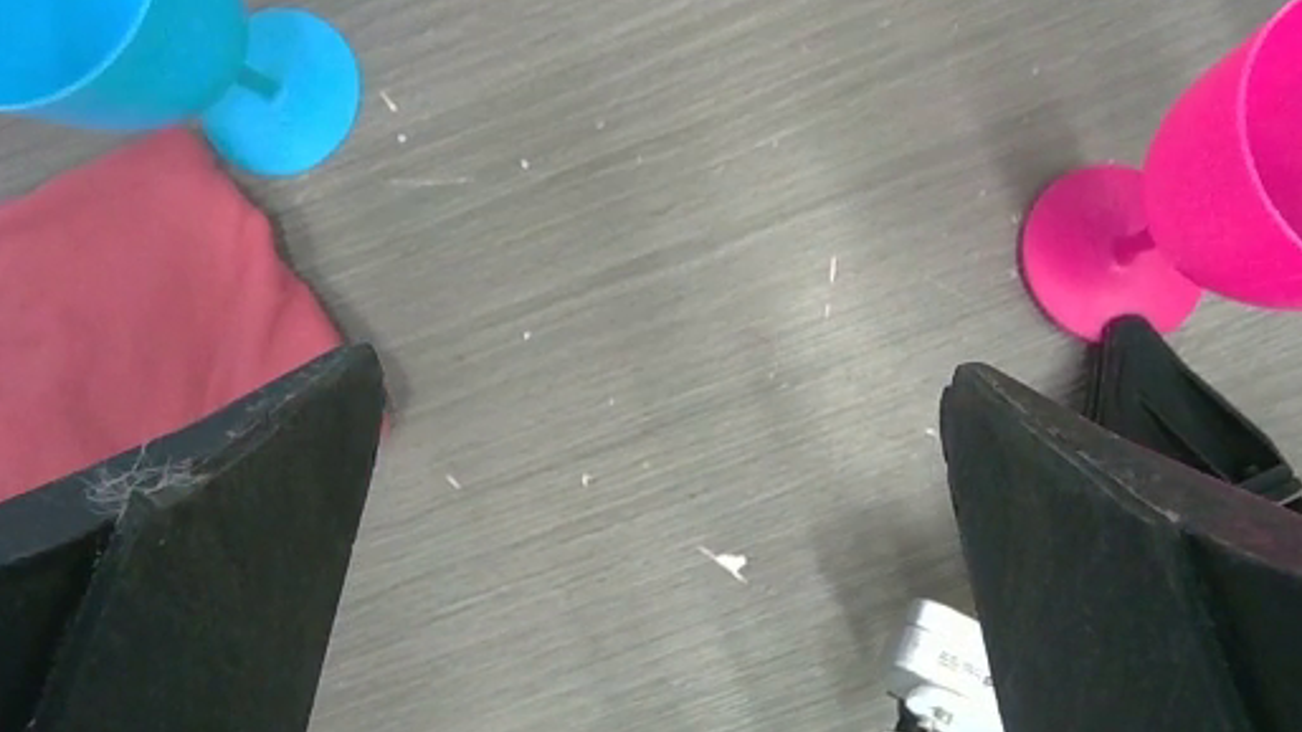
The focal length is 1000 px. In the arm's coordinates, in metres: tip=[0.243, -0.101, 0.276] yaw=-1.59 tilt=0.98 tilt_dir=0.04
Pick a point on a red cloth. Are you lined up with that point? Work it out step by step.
Red cloth: at (125, 300)
Going straight down, the gripper lands at: (723, 356)
Error right in the image ≈ -0.246 m
Error up in the image ≈ 0.020 m
Image right, in the arm's axes = (cos(yaw), sin(yaw)) = (cos(-1.59), sin(-1.59)) = (-0.019, -1.000)
Image up, in the arm's axes = (-sin(yaw), cos(yaw)) = (1.000, -0.019)
Move = error right * image right + error up * image up = -0.246 * (-0.019, -1.000) + 0.020 * (1.000, -0.019) = (0.025, 0.246) m
Target = tip + move = (0.243, -0.101) + (0.025, 0.246) = (0.268, 0.145) m
Distance to move = sqrt(0.025^2 + 0.246^2) = 0.247 m
Lined up (within 0.02 m)? 0.247 >= 0.02, so no
